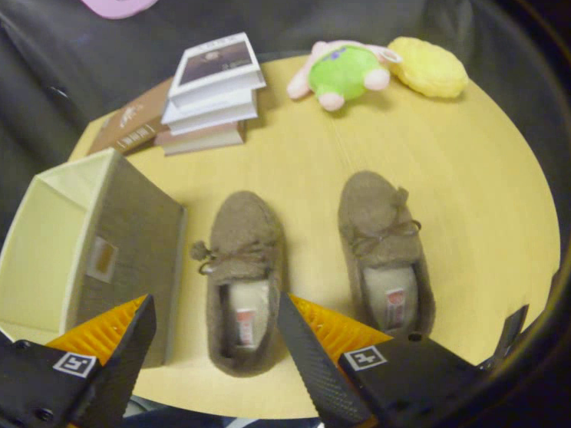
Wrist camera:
what is distance of the point at 358,155 to the camera
[1] 650 mm
[2] 370 mm
[3] 1143 mm
[4] 2008 mm
[2] 370 mm
Please determine how far apart the point at 240,92 and the point at 358,155 are.
[1] 229 mm
[2] 454 mm
[1] 229 mm
Distance from camera to the point at 107,294: does it exceed 110 mm?
[1] Yes
[2] No
[1] Yes
Depth to the point at 249,198, please.
[1] 609 mm
[2] 292 mm
[3] 140 mm
[2] 292 mm
